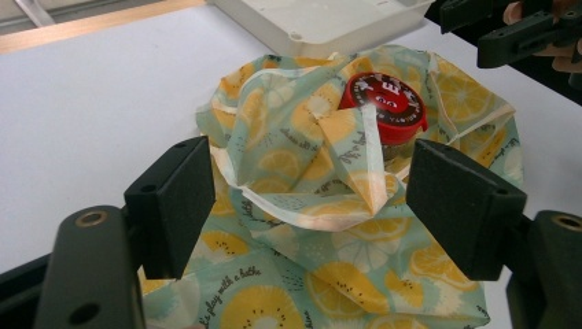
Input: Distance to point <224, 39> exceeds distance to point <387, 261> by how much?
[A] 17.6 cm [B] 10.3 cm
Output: [A] 17.6 cm
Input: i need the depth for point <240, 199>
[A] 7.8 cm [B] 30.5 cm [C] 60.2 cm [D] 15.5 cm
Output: [D] 15.5 cm
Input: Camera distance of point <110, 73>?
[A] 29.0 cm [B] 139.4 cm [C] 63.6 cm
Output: [A] 29.0 cm
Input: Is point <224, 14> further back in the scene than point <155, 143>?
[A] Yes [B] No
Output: [A] Yes
